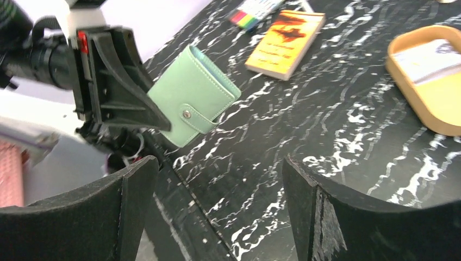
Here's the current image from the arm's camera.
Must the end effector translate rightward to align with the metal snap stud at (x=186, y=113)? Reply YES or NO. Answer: NO.
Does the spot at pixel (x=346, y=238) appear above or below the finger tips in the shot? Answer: Below.
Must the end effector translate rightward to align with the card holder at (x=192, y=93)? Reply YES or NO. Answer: NO.
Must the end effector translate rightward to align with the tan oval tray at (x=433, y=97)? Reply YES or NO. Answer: YES.
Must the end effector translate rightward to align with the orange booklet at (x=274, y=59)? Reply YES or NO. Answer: YES.
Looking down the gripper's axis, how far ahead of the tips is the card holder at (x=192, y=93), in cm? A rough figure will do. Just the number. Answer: 11
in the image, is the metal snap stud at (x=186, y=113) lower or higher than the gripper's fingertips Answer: Higher.
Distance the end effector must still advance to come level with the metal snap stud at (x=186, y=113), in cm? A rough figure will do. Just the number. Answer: 10
